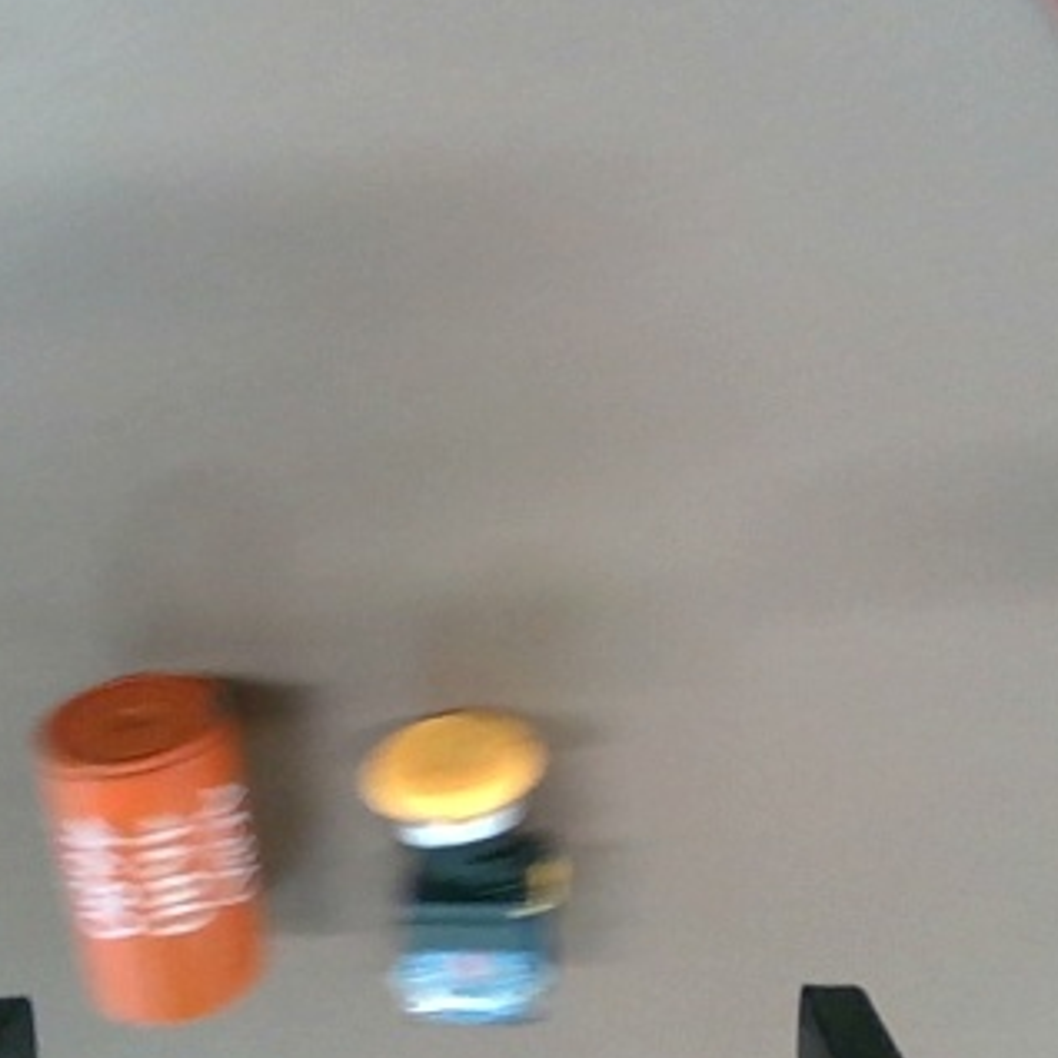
Taking its longest dimension, the orange cylinder seen at (138, 753) measures about 9 centimeters.
The physical width of the orange cylinder seen at (138, 753) comes out to 5 centimeters.
From where the picture was taken, the orange cylinder seen at (138, 753) is about 31 centimeters away.
